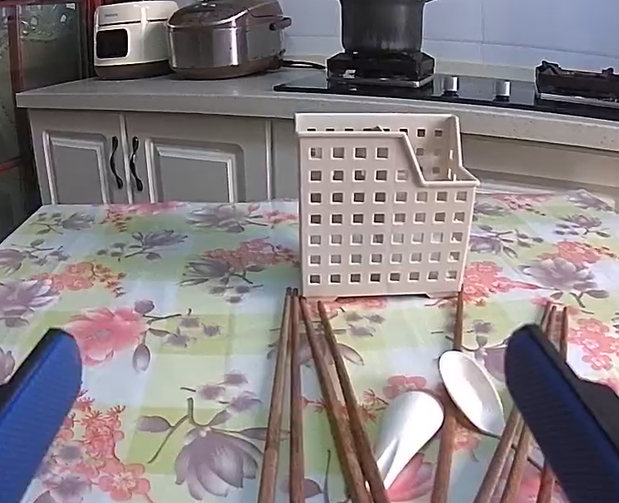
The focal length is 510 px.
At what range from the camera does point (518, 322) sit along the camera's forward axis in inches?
16.06

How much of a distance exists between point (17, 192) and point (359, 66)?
1.162 metres

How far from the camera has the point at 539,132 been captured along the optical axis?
0.766m

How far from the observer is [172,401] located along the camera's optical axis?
32.3cm

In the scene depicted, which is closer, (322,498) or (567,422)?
(567,422)

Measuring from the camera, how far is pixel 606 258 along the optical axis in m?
0.509

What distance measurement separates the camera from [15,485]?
7.9 cm

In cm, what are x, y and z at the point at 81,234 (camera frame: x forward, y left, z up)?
(57.0, 27.1, 1.6)

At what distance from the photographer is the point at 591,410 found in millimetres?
82

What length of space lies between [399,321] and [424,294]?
1.79 inches

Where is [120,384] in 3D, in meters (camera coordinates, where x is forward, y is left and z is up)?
(0.334, 0.130, -0.095)

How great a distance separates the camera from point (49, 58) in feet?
4.821

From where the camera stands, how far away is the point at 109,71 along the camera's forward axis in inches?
51.83

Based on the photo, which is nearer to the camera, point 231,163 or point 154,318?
point 154,318

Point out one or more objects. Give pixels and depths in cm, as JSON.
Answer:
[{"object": "perforated cream basket", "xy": [384, 207], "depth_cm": 40.5}]

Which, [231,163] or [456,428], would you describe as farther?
[231,163]

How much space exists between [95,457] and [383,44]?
39.17 inches

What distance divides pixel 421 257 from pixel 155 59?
1152 millimetres
